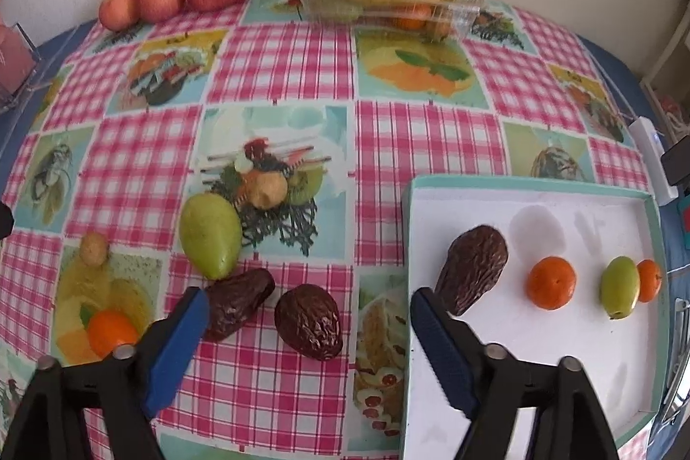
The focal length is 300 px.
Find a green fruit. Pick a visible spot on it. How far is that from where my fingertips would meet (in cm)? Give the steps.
Where the fingertips would meet: pixel (309, 293), depth: about 12.9 cm
Green fruit: pixel (209, 224), depth: about 16.0 cm
Forward = object depth - fingertip depth = 16.0 - 12.9 = 3.1 cm
Right of the fingertips: about -5.5 cm
Down from the fingertips: about -2.9 cm
Total distance = sqrt(forward^2 + right^2 + down^2) = sqrt(3.1^2 + (-5.5)^2 + (-2.9)^2) = 6.9 cm
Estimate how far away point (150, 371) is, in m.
0.063
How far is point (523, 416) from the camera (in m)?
0.128
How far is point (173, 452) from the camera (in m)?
0.138
